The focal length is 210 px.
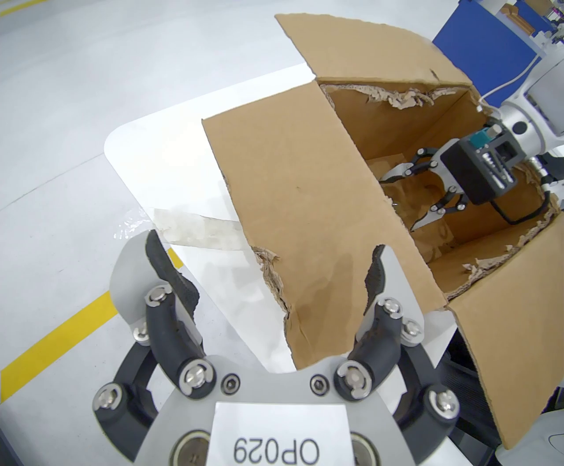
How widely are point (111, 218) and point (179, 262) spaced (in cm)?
12.6

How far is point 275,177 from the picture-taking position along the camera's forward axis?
164mm

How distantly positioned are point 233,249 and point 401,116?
12.16 inches

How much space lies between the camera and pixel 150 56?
441mm

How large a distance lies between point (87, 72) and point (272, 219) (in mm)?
552

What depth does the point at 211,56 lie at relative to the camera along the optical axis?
0.48 metres

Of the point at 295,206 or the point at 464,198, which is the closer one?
the point at 295,206

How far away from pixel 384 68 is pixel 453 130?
188 mm

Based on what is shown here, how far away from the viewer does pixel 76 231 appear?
28.3 centimetres

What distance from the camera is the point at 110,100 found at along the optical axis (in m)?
0.38

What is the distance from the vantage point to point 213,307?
265 millimetres

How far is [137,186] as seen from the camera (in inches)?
11.61

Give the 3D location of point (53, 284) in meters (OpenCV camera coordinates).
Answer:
(-0.289, 0.061, 0.256)

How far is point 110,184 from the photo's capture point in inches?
12.30

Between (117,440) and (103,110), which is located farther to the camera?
(103,110)

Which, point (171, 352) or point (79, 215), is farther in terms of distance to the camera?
point (79, 215)

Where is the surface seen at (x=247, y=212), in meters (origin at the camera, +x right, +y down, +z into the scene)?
(-0.019, -0.018, 0.156)

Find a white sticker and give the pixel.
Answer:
(275, 437)
